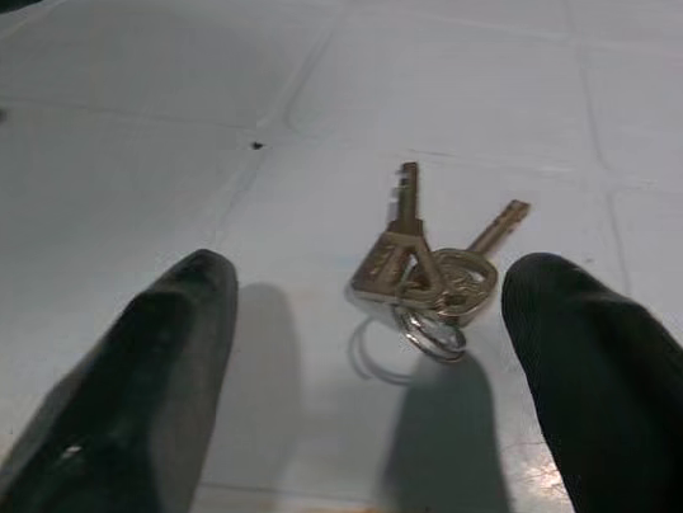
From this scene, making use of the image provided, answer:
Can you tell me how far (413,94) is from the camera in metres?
0.173

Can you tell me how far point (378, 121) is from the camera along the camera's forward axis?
161 millimetres

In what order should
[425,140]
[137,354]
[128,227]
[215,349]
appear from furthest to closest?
[425,140] > [128,227] > [215,349] > [137,354]

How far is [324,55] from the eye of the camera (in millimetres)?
185

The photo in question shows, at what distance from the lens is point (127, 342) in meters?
0.067

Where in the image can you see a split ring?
(451, 353)

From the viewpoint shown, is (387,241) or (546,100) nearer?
(387,241)

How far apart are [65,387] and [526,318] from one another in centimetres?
7.9

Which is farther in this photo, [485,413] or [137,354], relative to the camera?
[485,413]

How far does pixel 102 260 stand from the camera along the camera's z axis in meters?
0.116

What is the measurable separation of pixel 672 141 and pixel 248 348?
0.153 meters

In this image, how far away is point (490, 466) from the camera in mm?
93

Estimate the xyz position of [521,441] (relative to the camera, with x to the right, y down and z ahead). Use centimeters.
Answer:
(3.3, 3.4, 9.6)

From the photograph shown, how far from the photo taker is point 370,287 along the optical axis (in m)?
0.116

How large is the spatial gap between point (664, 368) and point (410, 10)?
0.196m

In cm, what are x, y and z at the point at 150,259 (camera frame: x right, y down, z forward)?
(-4.4, 0.1, 11.8)

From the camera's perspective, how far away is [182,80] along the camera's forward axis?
165 millimetres

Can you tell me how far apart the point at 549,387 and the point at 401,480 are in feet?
0.099
